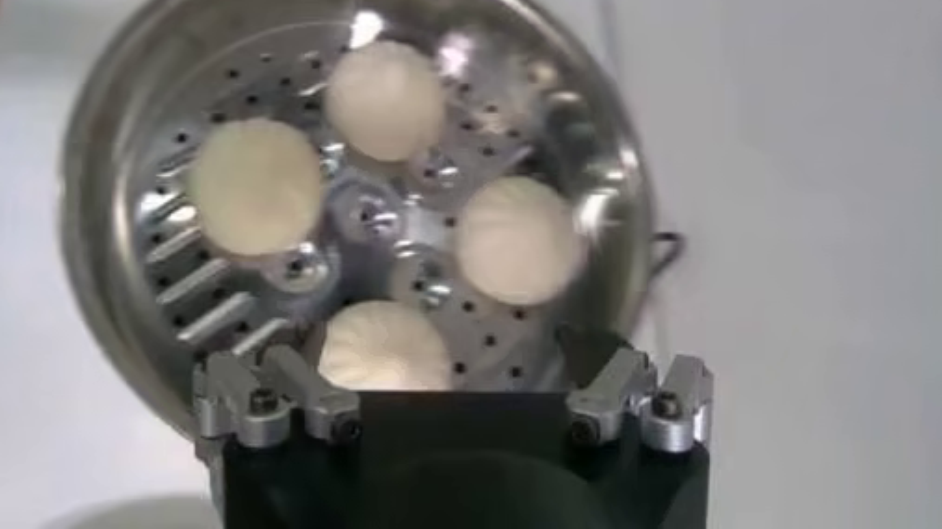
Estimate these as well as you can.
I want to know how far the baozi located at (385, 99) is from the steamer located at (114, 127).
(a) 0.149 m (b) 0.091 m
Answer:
(a) 0.149 m
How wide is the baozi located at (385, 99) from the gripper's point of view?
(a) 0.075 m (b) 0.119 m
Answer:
(a) 0.075 m
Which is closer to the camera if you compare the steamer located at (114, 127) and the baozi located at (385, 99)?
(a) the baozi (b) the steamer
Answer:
(b) the steamer
